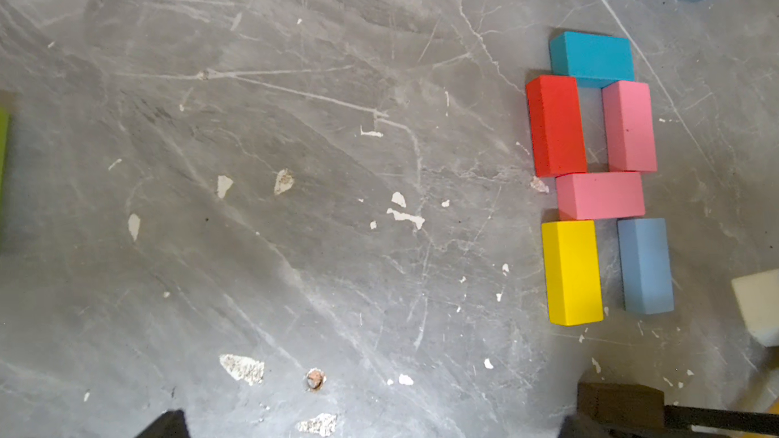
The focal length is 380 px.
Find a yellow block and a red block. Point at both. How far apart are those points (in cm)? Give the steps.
Yellow block: at (573, 272), depth ≈ 23.9 cm
Red block: at (554, 124), depth ≈ 24.6 cm
Gap in the image plane ≈ 8.9 cm
Depth gap = 24.6 - 23.9 = 0.7 cm
Distance = √(gap in the image plane² + depth gap²) = √(8.9² + 0.7²) = 8.9 cm
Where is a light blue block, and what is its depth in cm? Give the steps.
Pixel: (646, 267)
Opposite edges: (621, 268), (670, 263)
Size in pixels = √((670 - 621)² + (268 - 263)²) = 49 px
Actual size ≈ 3.3 cm
Depth = focal length · actual size / size in pixels = 380 · 3.3 / 49 = 25.6 cm
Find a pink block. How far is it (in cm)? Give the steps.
Pixel: (629, 124)
Opposite edges: (624, 80), (633, 171)
Size in pixels = √((633 - 624)² + (171 - 80)²) = 91 px
Actual size ≈ 6.0 cm
Depth = focal length · actual size / size in pixels = 380 · 6.0 / 91 = 25.1 cm
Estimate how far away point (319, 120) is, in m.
0.211
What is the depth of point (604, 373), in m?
0.258
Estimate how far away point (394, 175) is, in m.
0.222
